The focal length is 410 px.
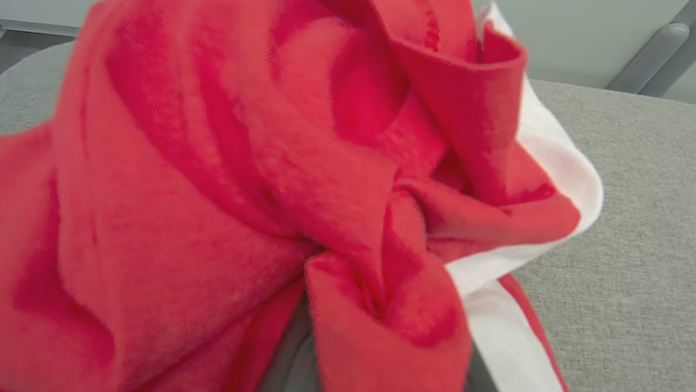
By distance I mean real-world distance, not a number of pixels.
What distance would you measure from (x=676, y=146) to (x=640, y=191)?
1.99 inches

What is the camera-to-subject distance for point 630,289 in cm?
18.6

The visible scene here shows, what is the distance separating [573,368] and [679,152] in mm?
156

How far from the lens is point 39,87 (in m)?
0.24

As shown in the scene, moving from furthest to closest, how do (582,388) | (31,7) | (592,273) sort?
(31,7), (592,273), (582,388)

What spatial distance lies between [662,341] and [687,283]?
3.6cm

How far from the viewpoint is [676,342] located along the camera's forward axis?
17.6cm

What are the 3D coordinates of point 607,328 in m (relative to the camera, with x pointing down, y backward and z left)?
(0.060, -0.177, -0.118)

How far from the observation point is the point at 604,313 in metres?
0.18

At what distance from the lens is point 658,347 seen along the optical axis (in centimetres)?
17.4

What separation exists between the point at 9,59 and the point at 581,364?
2.529 ft

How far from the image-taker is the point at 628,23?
50.3 centimetres

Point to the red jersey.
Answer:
(181,184)

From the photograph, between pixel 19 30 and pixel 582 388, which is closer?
pixel 582 388

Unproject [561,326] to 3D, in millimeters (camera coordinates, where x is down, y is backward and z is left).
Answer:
(58, -175, -95)

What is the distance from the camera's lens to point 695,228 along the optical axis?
0.678 feet

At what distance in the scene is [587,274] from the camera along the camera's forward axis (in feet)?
0.62
